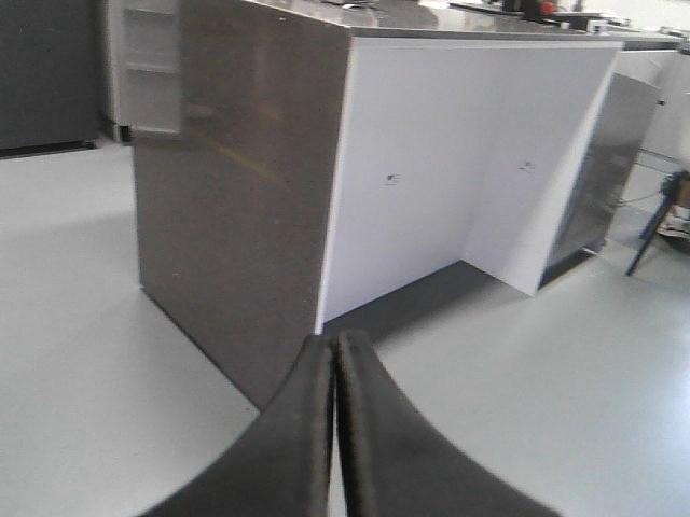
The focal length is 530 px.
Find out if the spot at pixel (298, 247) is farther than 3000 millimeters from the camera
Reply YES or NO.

NO

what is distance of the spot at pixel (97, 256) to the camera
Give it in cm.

181.2 centimeters

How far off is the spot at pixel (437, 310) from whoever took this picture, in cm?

177.7 centimeters

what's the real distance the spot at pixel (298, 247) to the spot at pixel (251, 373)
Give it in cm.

41.4 centimeters

